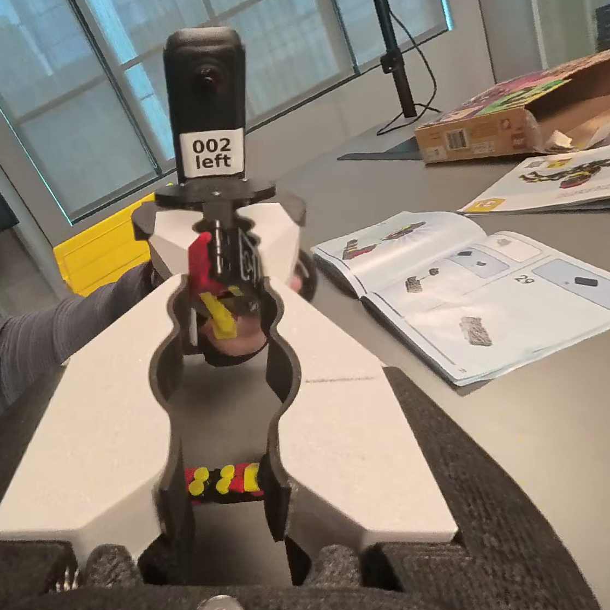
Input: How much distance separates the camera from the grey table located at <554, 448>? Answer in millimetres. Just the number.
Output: 186
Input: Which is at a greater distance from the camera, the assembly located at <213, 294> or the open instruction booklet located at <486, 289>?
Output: open instruction booklet
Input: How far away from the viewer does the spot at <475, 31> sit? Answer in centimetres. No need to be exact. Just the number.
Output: 340
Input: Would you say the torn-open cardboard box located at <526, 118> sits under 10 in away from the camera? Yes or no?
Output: no
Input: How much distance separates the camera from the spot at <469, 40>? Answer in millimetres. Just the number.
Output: 3398
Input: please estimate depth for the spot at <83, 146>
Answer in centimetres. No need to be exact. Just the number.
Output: 275
